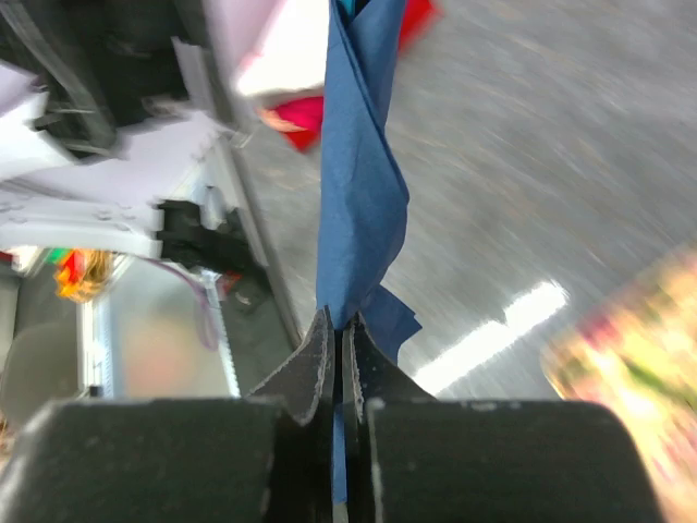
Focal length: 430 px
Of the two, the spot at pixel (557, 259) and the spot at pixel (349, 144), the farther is the spot at pixel (557, 259).
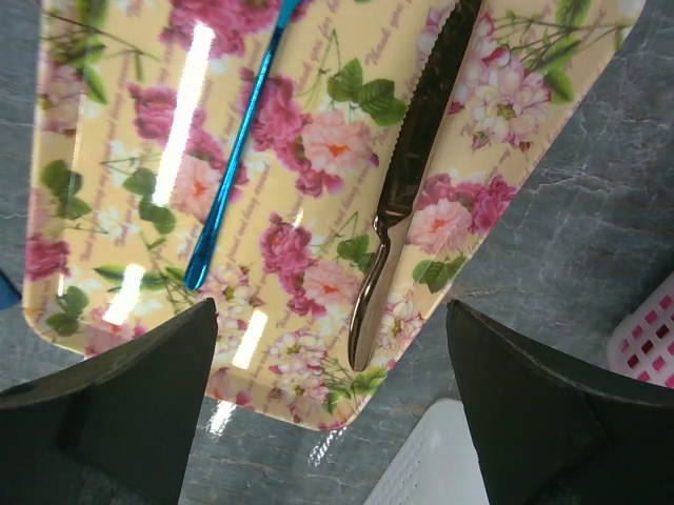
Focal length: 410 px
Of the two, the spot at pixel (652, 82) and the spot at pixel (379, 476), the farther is the spot at pixel (379, 476).
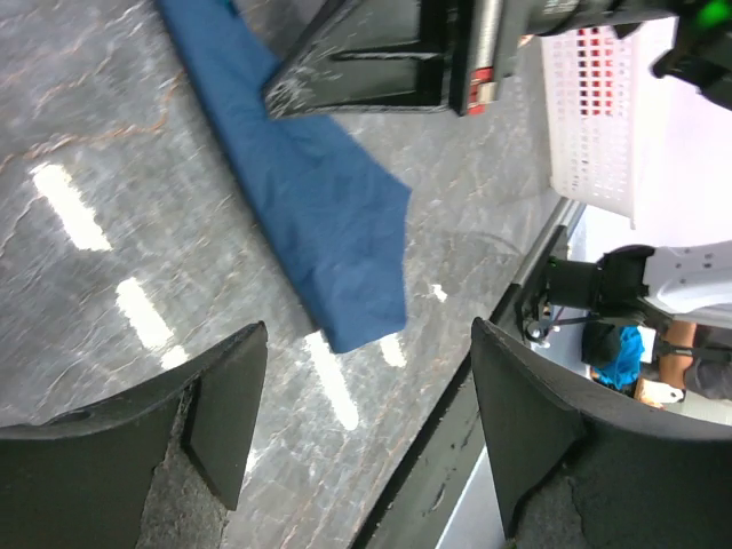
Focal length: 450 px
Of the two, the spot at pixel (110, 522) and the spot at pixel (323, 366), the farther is the spot at pixel (323, 366).
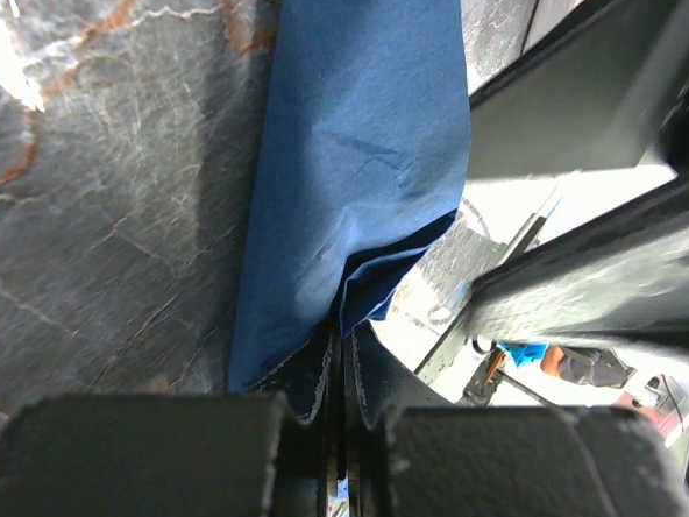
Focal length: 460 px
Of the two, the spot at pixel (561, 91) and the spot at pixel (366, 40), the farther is the spot at pixel (561, 91).
